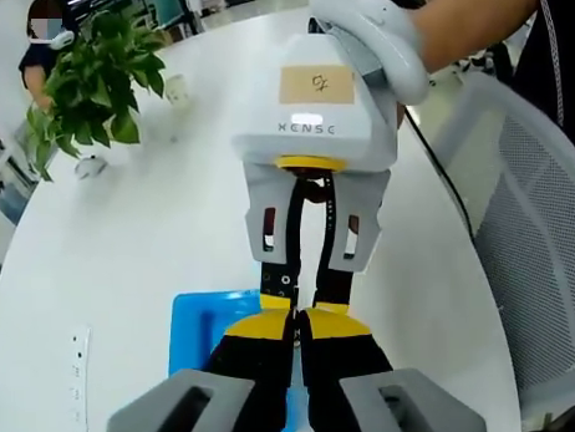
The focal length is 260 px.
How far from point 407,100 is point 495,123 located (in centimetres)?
30.1

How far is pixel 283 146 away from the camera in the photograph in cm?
8.7

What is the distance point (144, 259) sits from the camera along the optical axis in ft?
1.21

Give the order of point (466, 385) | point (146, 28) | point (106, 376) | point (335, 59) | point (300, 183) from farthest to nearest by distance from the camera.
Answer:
point (146, 28), point (106, 376), point (466, 385), point (300, 183), point (335, 59)

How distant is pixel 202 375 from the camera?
0.06m

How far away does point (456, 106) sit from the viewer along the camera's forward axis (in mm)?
302

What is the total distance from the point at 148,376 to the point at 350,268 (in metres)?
0.30

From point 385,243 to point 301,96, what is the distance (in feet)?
0.87

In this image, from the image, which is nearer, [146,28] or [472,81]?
[472,81]

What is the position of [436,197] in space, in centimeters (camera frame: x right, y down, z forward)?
(20.8, -2.2, 32.7)

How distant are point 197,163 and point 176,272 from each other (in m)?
0.22

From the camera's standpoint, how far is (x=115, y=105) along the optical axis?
387mm

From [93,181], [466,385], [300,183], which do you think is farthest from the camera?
[93,181]

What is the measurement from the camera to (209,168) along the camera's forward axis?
456mm

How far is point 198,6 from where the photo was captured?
4024 millimetres

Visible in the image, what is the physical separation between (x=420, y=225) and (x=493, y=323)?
0.530ft

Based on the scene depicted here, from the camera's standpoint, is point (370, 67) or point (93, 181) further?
point (93, 181)

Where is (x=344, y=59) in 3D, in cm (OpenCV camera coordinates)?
(2.0, -5.5, 8.0)

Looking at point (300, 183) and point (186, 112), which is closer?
point (300, 183)

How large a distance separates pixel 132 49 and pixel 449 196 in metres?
0.61

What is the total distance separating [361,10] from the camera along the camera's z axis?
2.79 inches

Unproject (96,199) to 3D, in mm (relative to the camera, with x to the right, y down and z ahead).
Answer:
(-439, -25, 488)

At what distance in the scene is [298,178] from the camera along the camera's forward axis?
150mm
